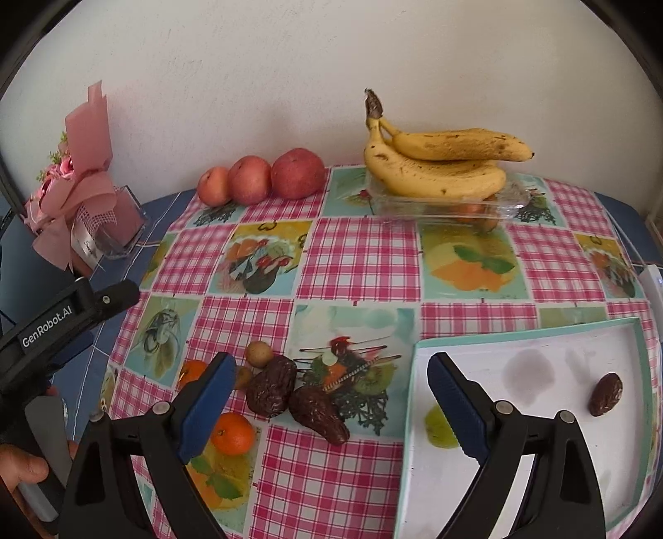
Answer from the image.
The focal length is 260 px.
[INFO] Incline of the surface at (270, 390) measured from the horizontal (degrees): 22
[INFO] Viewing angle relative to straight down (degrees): 38
